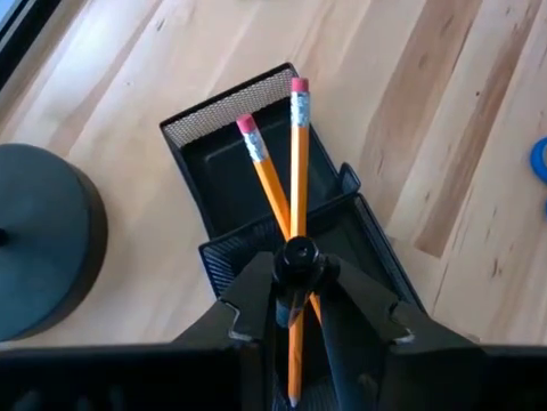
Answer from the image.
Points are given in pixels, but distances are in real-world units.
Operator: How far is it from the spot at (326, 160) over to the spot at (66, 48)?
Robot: 0.265 m.
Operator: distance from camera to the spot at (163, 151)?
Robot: 0.310 m.
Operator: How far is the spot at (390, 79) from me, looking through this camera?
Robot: 0.308 m.
